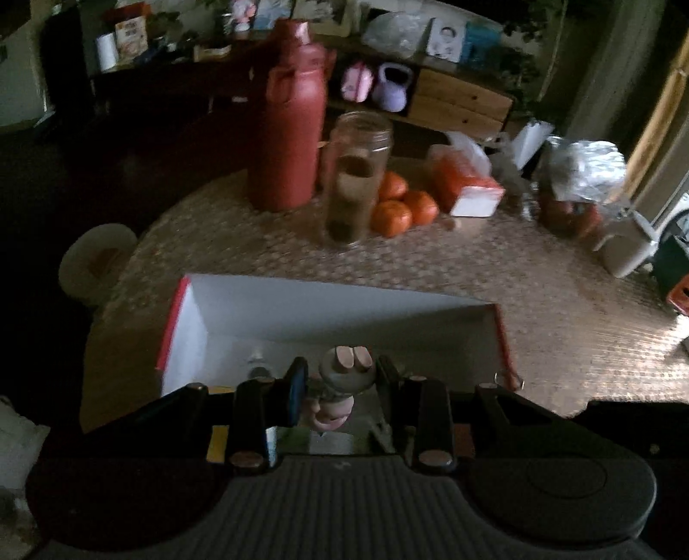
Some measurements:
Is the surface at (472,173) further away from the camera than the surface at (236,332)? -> yes
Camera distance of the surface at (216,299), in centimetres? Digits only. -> 27.2
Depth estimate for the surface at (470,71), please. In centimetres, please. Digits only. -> 136.2
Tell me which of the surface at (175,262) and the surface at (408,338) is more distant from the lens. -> surface at (175,262)
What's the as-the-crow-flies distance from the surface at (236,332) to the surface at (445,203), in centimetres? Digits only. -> 39.3
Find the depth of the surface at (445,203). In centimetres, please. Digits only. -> 51.4
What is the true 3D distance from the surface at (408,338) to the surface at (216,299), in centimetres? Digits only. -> 18.9
